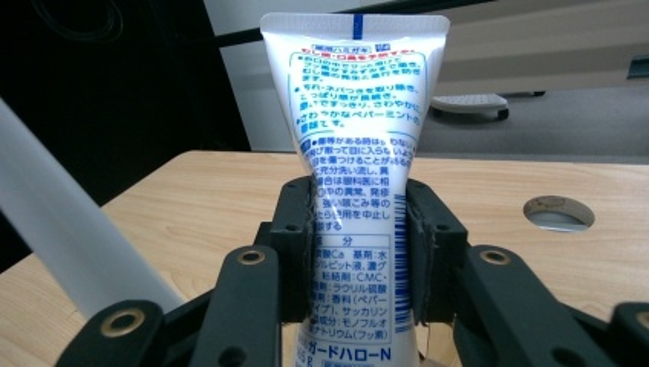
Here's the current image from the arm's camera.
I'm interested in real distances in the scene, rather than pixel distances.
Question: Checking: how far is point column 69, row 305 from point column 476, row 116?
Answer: about 185.6cm

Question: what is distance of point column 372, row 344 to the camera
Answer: about 8.2cm

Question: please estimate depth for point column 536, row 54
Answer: about 108.7cm

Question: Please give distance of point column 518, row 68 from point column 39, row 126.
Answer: about 159.5cm

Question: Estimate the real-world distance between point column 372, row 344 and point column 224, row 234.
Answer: about 30.0cm

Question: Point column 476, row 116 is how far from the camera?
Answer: about 176.7cm

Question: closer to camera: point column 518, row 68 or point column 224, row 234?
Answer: point column 224, row 234

